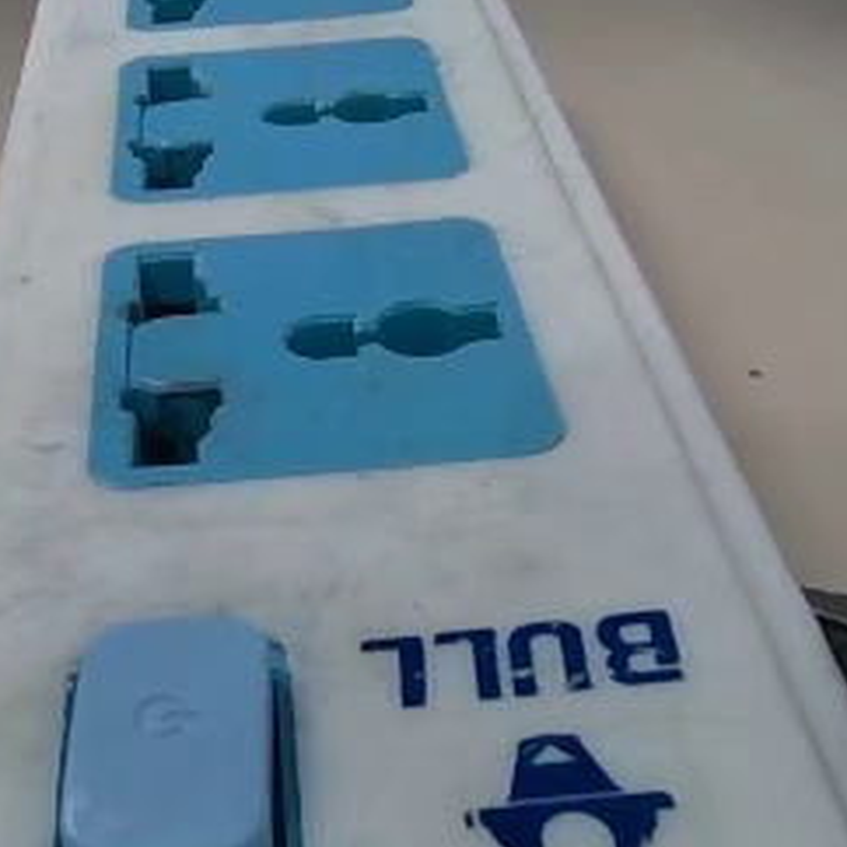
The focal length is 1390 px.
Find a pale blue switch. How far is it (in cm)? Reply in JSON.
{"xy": [169, 820], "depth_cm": 6.6}
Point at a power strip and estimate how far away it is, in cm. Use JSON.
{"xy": [390, 817], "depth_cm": 6.9}
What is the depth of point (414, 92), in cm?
13.7
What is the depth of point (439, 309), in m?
0.106
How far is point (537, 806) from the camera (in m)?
0.069
